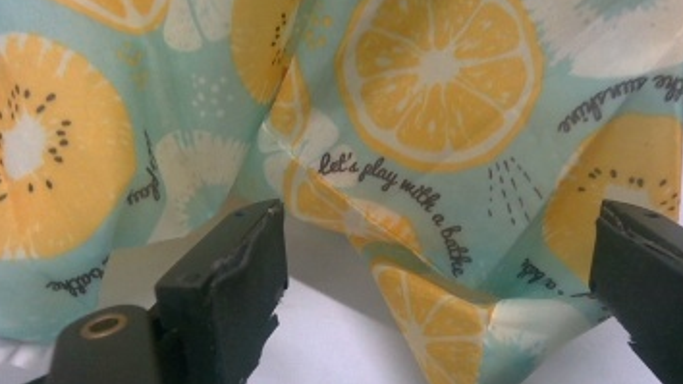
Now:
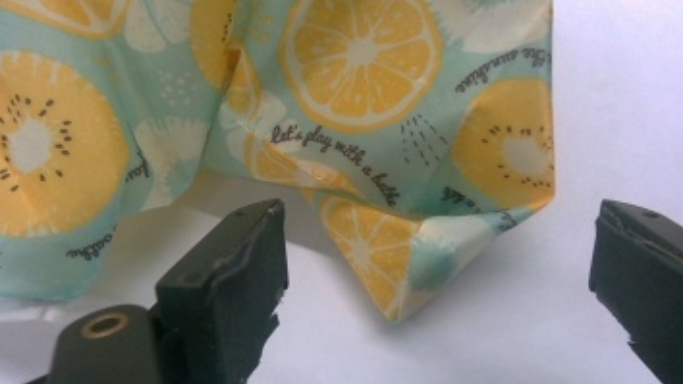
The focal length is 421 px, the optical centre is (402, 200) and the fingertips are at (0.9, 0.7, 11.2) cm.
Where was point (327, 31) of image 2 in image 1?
[396, 39]
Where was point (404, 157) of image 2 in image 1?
[487, 208]
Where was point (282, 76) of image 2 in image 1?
[337, 91]
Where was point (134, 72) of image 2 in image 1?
[166, 75]
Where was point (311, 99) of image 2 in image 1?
[371, 122]
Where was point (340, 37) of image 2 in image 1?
[412, 47]
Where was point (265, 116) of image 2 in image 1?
[312, 140]
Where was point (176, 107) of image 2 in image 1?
[207, 119]
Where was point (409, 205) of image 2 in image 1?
[481, 276]
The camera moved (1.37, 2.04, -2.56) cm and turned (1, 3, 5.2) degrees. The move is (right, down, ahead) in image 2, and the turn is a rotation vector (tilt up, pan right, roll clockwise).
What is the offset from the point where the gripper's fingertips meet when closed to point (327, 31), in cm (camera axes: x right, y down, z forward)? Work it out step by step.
In image 1: (396, 39)
Lens distortion: small
Without the rotation = (396, 39) rotated by (-1, -3, -5.2) degrees = (360, 49)
Parallax in x = 360 − 327 = 33 px
Pixels from centre = 360 − 402 = -42 px
Depth = (focal length × move right − pixels from centre × move ahead) / parallax = (421 × 1.37 − (-42) × (-2.56)) / 33 = (576.77 − 107.52) / 33 = 469.25 / 33 = 14.2 cm
Right of the camera = (x − centre x) × depth / focal length = (327 − 402) × 14.2 / 421 = -2.5 cm
Down from the camera = (y − centre y) × depth / focal length = (31 − 200) × 14.2 / 421 = -5.7 cm
Offset = (right, down, depth) − fingertips = (-2.5, -5.7, 14.2) − (0.9, 0.7, 11.2) = (-3.4, -6.4, 3.0) cm
Between the fingers? no
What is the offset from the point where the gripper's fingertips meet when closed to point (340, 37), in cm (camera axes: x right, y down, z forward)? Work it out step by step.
In image 1: (412, 47)
Lens distortion: small
Without the rotation = (412, 47) rotated by (-1, -3, -5.2) degrees = (376, 56)
Parallax in x = 376 − 340 = 36 px
Pixels from centre = 376 − 402 = -26 px
Depth = (focal length × move right − pixels from centre × move ahead) / parallax = (421 × 1.37 − (-26) × (-2.56)) / 36 = (576.77 − 66.56) / 36 = 510.21 / 36 = 14.2 cm
Right of the camera = (x − centre x) × depth / focal length = (340 − 402) × 14.2 / 421 = -2.1 cm
Down from the camera = (y − centre y) × depth / focal length = (37 − 200) × 14.2 / 421 = -5.5 cm
Offset = (right, down, depth) − fingertips = (-2.1, -5.5, 14.2) − (0.9, 0.7, 11.2) = (-3.0, -6.2, 3.0) cm
Between the fingers? no
